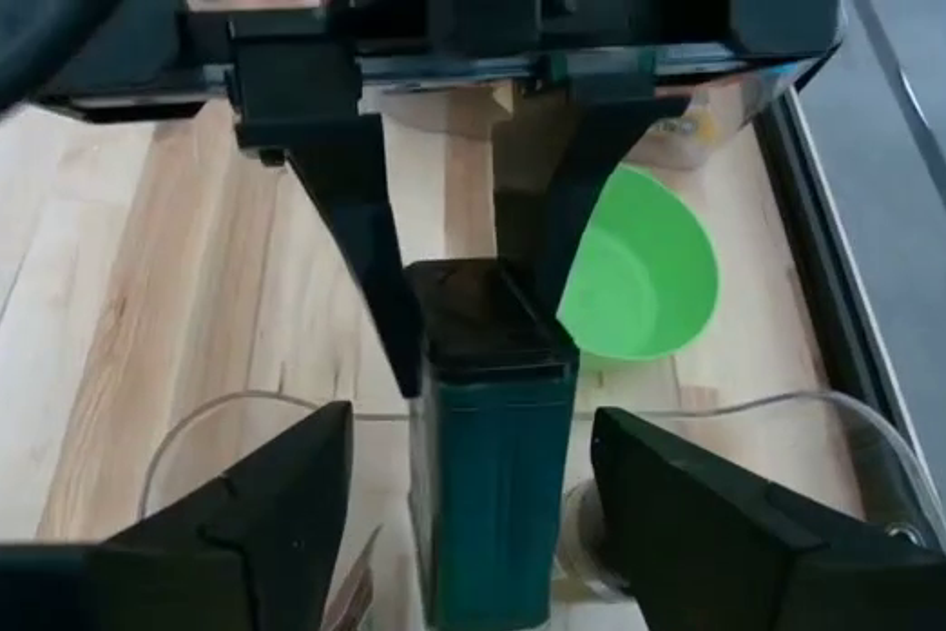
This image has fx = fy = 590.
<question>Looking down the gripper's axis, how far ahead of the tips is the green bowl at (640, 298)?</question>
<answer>roughly 22.8 centimetres</answer>
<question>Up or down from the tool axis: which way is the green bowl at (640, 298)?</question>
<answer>down</answer>
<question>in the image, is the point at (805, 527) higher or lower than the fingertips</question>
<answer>lower</answer>
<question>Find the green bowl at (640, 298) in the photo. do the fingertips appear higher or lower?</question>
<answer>lower</answer>
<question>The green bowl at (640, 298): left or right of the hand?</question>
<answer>right</answer>
